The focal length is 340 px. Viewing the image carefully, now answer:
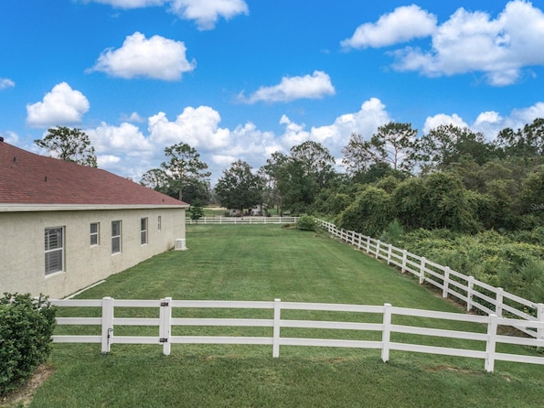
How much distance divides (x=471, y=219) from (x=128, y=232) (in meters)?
19.8

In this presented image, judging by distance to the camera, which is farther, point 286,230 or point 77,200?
point 286,230

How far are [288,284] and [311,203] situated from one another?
4625 centimetres

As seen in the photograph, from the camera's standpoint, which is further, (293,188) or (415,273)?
(293,188)

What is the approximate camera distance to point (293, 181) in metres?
57.6

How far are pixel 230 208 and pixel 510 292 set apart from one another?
5614cm

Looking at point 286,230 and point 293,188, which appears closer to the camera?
point 286,230

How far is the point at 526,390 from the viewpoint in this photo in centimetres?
504

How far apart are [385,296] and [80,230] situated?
9407 mm

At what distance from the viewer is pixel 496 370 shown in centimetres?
573

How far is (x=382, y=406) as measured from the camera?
433cm

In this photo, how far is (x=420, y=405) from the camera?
442cm

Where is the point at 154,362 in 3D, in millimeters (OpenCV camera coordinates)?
(-1738, 2359, 5104)

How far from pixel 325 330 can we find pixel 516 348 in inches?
157

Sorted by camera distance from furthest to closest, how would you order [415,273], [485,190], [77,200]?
[485,190] → [415,273] → [77,200]

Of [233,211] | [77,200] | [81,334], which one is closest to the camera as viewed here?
[81,334]

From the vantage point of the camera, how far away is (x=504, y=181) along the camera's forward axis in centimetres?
2547

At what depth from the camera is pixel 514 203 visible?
23.5 m

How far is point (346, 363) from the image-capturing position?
5383mm

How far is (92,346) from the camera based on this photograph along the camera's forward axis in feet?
18.9

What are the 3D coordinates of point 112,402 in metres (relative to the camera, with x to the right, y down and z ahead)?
(-1.94, 2.42, 4.17)

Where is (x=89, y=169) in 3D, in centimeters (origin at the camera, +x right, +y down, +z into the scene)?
(-877, -164, 1654)

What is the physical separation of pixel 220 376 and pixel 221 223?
129ft
